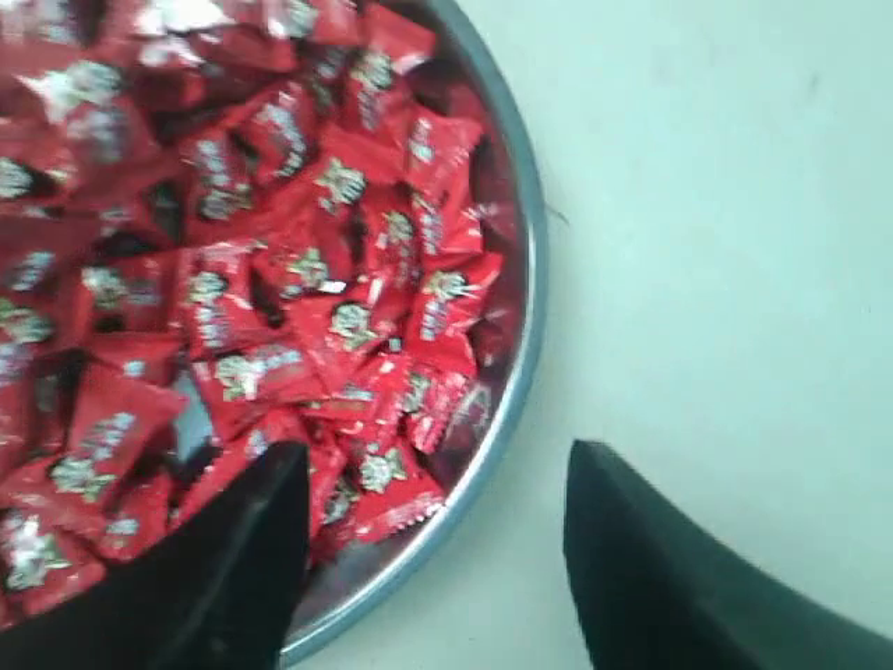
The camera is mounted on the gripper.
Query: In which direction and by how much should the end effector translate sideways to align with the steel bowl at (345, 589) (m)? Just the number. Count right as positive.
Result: -0.028
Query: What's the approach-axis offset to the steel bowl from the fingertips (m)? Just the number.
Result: 0.062
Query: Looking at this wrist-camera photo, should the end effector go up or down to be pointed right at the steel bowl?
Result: down
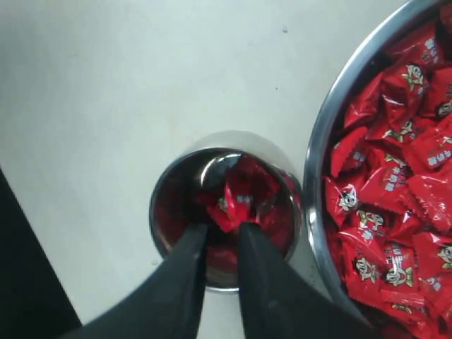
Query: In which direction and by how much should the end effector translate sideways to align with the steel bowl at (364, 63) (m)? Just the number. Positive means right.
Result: 0.072
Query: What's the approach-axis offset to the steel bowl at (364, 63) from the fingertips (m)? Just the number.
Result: 0.079
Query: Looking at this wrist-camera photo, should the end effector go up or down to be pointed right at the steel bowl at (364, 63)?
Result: up
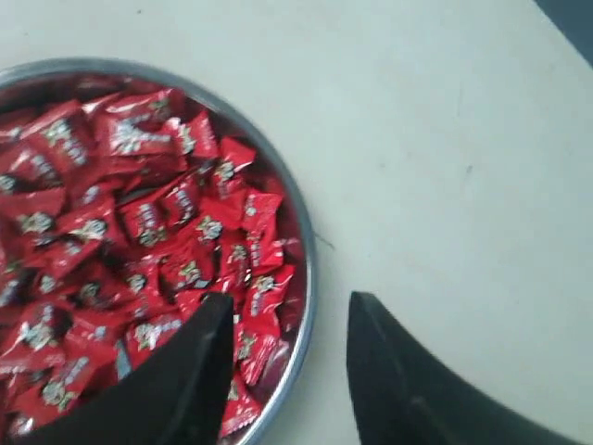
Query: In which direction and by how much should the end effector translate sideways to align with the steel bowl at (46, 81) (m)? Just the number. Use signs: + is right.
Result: -0.125
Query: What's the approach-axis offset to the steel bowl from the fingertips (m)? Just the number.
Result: 0.143
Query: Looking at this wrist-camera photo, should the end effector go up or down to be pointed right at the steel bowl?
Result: up
